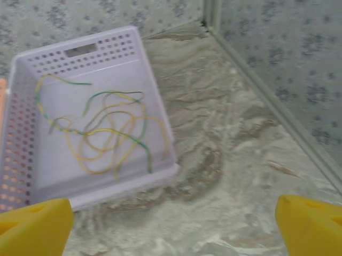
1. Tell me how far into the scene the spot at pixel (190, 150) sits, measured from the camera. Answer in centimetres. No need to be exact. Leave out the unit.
37
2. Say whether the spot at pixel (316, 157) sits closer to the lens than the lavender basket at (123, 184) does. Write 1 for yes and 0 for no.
0
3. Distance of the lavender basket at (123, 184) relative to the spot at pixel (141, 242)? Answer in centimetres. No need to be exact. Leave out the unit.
10
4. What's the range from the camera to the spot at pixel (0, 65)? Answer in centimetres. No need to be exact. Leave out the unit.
48
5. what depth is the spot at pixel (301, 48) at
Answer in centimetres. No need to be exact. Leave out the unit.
37
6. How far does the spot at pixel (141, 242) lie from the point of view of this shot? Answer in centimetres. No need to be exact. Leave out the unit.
30
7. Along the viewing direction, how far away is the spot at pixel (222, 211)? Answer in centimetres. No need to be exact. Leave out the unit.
32
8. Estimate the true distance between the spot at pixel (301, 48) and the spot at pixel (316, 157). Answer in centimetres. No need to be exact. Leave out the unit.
20
